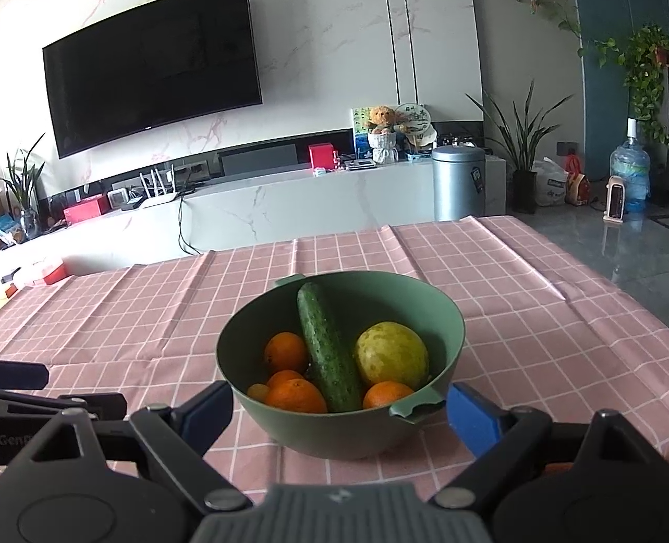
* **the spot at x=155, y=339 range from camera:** 0.47 metres
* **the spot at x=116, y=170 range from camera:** 1.91 metres
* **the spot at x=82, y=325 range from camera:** 0.52 metres
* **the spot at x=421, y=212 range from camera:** 1.90 metres
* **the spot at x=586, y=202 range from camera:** 2.02 metres
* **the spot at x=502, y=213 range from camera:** 1.94 metres
